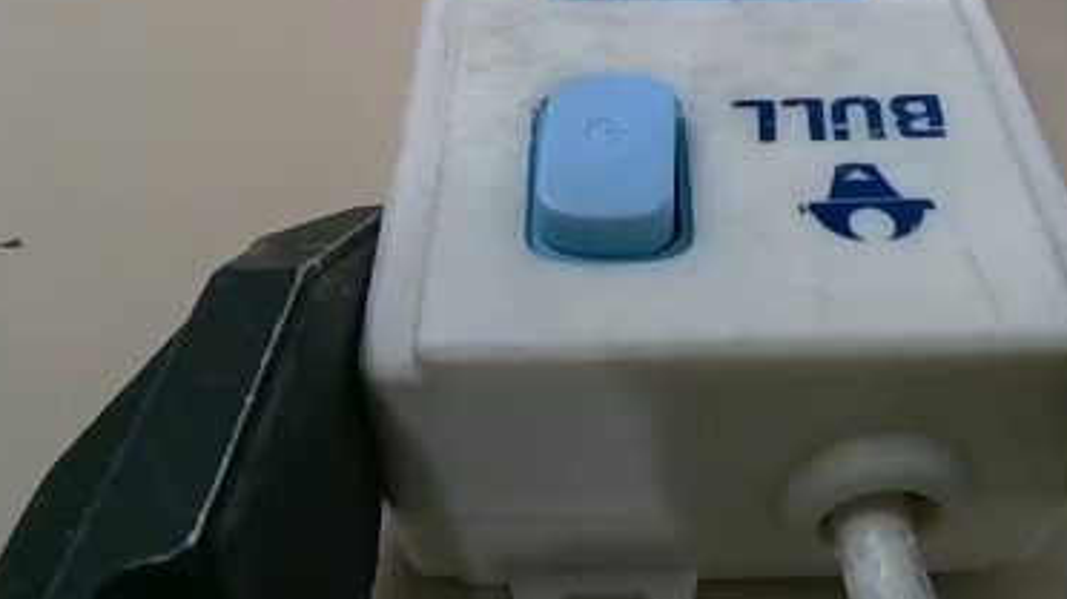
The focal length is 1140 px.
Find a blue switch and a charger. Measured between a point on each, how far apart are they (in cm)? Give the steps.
Blue switch: pixel (609, 127), depth ≈ 8.5 cm
Charger: pixel (744, 296), depth ≈ 7.8 cm
Difference across the image ≈ 1.5 cm
Depth difference = 8.5 − 7.8 = 0.7 cm
Straight-line distance = √(difference across the image² + depth difference²) = √(1.5² + 0.7²) = 1.7 cm
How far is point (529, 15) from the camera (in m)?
0.103
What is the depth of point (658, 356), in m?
0.075
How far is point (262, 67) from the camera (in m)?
0.144
